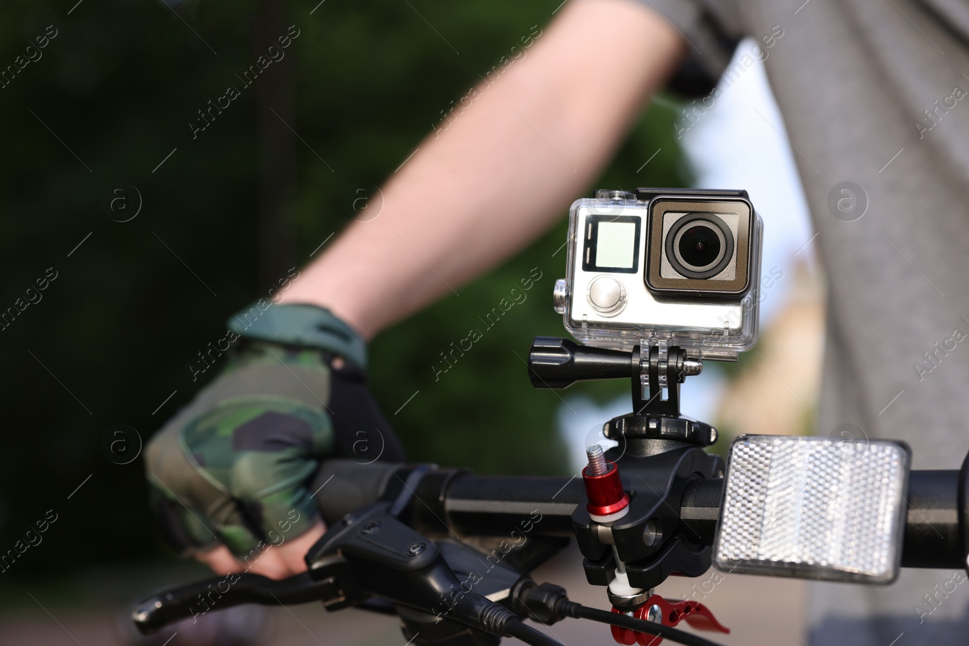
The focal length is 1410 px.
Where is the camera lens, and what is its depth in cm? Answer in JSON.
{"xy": [699, 245], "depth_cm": 50.6}
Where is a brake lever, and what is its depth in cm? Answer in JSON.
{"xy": [234, 596], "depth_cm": 58.8}
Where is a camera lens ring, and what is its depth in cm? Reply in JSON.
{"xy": [721, 237], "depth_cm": 50.4}
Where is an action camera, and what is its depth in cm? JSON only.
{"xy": [663, 270], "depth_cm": 51.0}
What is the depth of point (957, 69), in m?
0.697
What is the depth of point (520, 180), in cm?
76.0
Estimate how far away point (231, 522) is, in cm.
60.0
